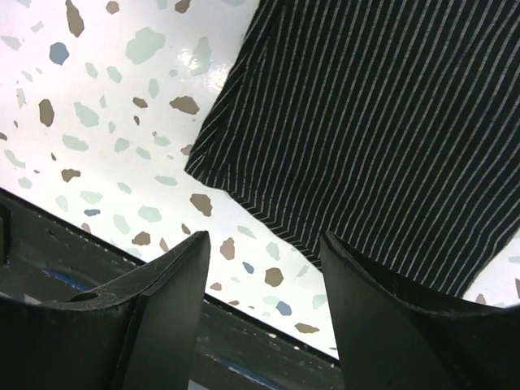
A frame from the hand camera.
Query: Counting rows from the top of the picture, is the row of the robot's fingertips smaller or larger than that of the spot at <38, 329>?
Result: smaller
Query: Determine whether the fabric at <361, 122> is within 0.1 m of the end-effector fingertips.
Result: yes
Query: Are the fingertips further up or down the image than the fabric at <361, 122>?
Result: down
